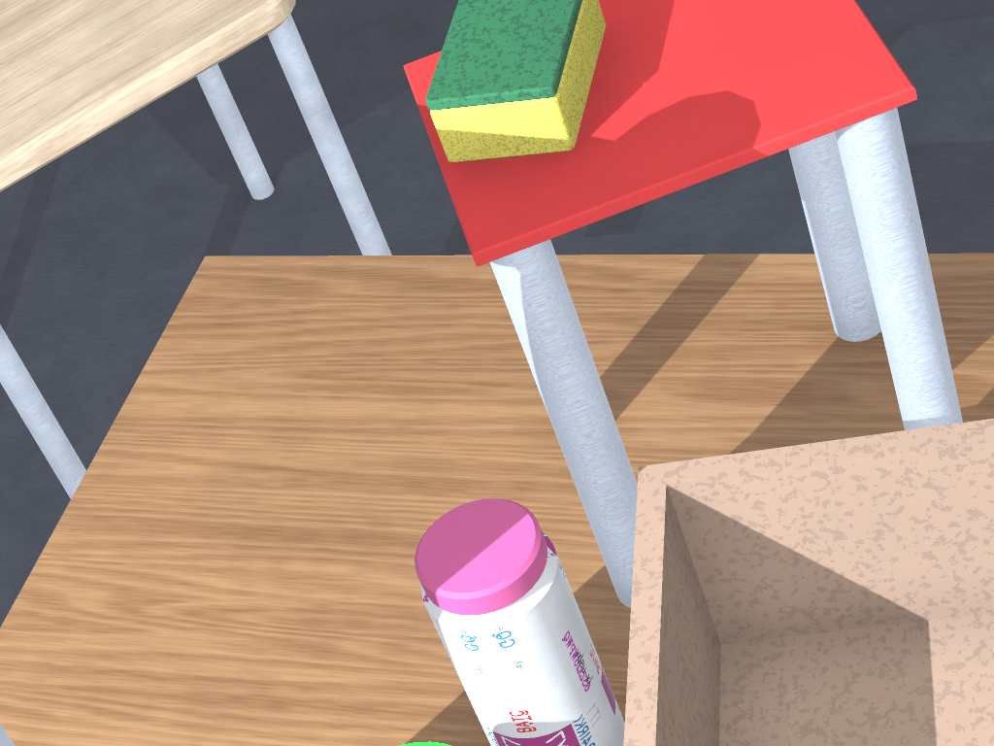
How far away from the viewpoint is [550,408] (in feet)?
3.48

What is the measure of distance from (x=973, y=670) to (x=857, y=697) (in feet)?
0.18

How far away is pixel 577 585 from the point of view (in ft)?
3.85

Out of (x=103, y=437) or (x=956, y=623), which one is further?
(x=103, y=437)

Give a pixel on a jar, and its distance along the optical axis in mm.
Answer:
(514, 628), 993 mm

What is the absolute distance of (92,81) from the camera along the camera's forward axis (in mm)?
2108

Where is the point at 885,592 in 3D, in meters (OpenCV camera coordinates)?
(0.184, 0.103, 1.078)

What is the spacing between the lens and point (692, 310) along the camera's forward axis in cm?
129.9

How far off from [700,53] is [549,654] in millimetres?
280

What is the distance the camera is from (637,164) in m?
0.99

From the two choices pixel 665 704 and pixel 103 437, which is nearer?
pixel 665 704

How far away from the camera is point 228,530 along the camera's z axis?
1.28m

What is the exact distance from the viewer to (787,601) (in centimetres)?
108.9

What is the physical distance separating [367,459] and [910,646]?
0.35m

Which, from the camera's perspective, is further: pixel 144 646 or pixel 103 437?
pixel 103 437

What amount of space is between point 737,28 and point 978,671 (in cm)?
31.8

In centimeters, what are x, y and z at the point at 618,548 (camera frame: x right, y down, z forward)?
(6.0, 8.6, 111.9)

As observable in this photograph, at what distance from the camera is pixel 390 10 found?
291.2cm
